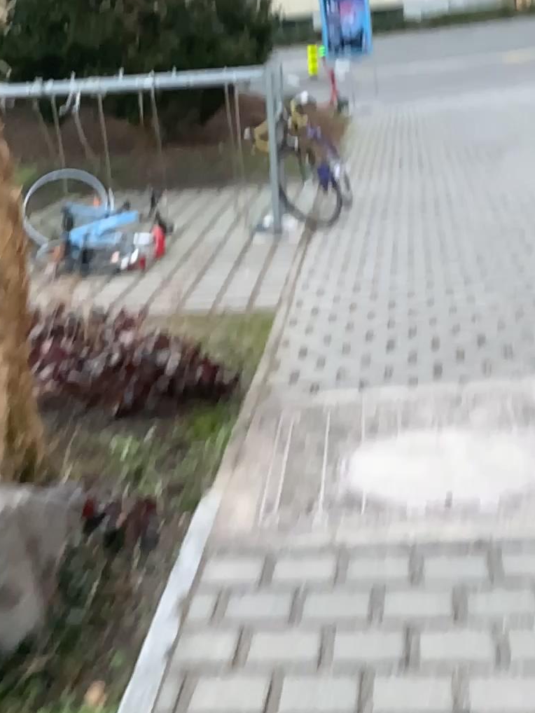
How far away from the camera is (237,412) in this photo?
4.32 m

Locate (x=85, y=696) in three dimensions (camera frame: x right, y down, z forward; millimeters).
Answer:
(-405, 757, 2481)

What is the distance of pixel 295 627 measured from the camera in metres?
2.71

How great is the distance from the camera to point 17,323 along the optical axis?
3.47m

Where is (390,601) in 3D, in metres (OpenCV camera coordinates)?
(0.30, 0.61, 2.81)

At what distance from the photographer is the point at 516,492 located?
11.1 feet

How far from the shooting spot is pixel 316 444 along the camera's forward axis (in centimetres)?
397

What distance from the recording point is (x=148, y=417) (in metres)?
4.19

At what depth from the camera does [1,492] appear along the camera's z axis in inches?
103

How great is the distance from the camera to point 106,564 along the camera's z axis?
2.96m

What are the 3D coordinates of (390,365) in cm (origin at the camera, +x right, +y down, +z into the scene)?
(51, 4, 476)

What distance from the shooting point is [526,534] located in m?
3.12
